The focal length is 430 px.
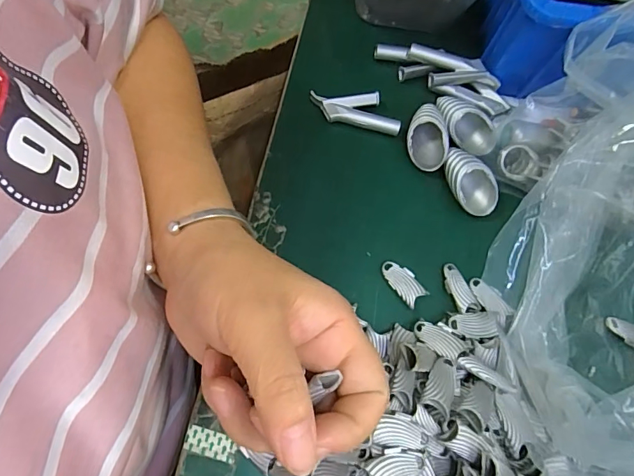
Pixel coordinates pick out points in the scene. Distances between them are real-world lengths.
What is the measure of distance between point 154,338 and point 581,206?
233 mm

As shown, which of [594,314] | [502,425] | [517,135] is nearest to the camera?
[502,425]

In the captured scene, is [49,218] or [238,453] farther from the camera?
[238,453]

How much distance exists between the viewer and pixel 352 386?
6.92 inches

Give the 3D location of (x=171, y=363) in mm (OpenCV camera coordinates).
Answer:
(-91, 78, 265)

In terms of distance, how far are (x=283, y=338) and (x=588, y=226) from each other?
0.187 meters

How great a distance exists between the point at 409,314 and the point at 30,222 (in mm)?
202

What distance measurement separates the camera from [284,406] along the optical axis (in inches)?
5.85

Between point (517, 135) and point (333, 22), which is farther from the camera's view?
point (333, 22)

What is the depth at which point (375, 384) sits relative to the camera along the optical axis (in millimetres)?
176

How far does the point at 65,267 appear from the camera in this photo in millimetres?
157

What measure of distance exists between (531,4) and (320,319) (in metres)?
0.207

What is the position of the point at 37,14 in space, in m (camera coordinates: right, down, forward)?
(-0.102, -0.082, 0.149)

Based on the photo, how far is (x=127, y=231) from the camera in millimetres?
190

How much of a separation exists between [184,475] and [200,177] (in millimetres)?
156

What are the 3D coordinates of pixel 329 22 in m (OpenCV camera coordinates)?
(0.009, -0.163, 0.322)

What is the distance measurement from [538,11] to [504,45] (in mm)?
51

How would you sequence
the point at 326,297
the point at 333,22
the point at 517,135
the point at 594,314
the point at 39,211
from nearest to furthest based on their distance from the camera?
the point at 39,211
the point at 326,297
the point at 594,314
the point at 517,135
the point at 333,22

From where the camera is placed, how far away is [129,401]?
20.4cm

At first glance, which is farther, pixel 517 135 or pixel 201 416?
pixel 517 135

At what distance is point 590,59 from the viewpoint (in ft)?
0.739

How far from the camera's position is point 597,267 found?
25.6 centimetres

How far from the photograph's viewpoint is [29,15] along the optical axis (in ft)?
0.485
